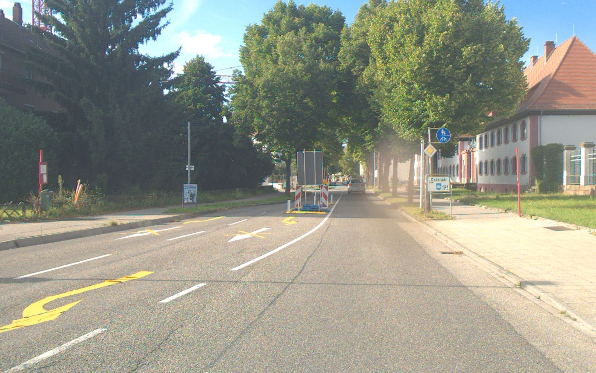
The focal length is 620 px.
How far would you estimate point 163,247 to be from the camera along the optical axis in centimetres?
1439

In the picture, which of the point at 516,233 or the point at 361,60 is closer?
the point at 516,233

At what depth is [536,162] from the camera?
50.8m

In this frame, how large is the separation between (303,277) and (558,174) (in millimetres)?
42392

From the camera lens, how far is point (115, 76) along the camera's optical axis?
1426 inches

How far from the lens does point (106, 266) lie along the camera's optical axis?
37.2ft

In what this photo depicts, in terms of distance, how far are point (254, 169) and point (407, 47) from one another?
133 feet

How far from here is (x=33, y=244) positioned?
1516 centimetres

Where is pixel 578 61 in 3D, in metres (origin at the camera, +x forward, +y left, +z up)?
(55.64, -25.78, 10.93)

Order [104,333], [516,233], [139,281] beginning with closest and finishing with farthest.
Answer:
[104,333] < [139,281] < [516,233]

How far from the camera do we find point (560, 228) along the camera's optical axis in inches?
747

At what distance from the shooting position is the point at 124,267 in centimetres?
1099

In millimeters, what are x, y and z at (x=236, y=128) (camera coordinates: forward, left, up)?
(48937, 4869, 4310)

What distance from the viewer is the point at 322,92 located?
159 feet

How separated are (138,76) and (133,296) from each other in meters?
31.6

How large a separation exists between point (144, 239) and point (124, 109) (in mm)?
21808

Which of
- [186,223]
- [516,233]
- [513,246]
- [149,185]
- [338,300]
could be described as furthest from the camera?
[149,185]

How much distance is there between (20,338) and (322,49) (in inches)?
1731

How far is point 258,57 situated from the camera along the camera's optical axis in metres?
55.5

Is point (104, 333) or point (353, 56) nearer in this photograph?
point (104, 333)

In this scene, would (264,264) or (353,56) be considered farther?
(353,56)

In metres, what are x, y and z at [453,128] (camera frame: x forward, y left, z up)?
(25.72, -6.55, 2.30)

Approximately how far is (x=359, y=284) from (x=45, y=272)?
5242mm
